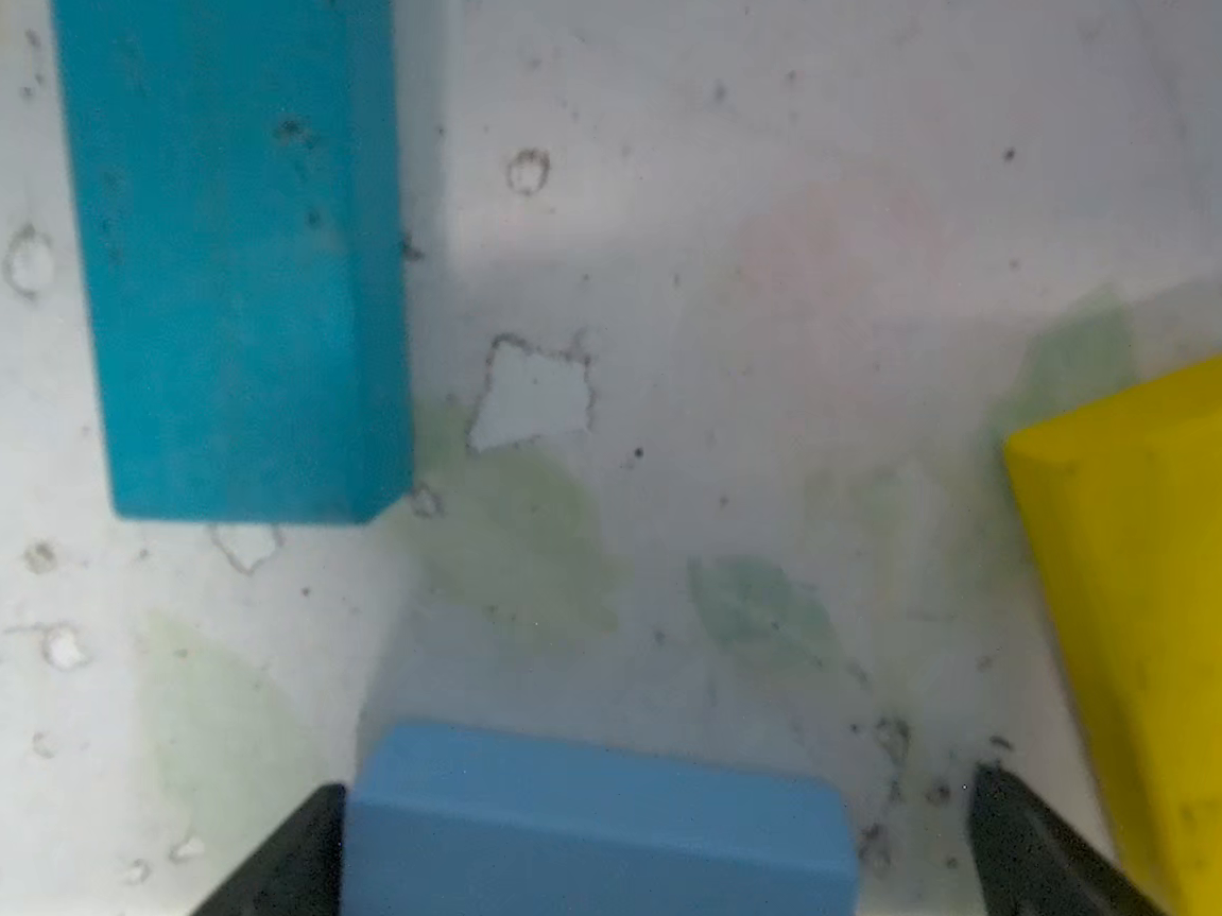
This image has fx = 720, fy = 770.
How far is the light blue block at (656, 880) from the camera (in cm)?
8.2
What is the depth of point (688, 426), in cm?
8.7
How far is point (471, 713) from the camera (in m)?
0.09
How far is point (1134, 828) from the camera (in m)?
0.09
